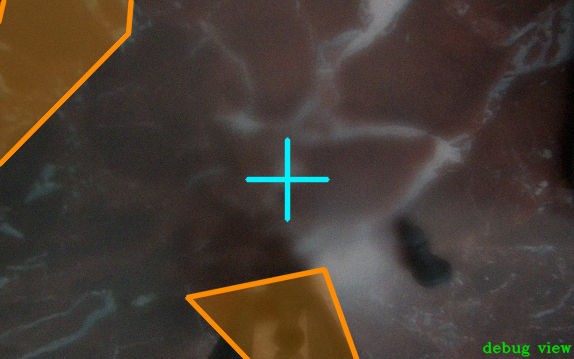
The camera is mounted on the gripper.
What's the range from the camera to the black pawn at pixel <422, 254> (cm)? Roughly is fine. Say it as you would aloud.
ten centimetres
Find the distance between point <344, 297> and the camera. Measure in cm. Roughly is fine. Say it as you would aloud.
ten centimetres
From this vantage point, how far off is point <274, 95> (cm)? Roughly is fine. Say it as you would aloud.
nine centimetres
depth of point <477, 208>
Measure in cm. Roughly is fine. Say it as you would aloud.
eleven centimetres
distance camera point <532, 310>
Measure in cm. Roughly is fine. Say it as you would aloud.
twelve centimetres
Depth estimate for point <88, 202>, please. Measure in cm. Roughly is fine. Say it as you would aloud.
eight centimetres
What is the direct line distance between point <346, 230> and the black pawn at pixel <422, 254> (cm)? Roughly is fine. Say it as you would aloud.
three centimetres
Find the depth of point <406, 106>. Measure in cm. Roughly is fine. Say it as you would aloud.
nine centimetres
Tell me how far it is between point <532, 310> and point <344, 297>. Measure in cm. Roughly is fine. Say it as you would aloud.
eleven centimetres
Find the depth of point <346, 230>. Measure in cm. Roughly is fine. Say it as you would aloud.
ten centimetres
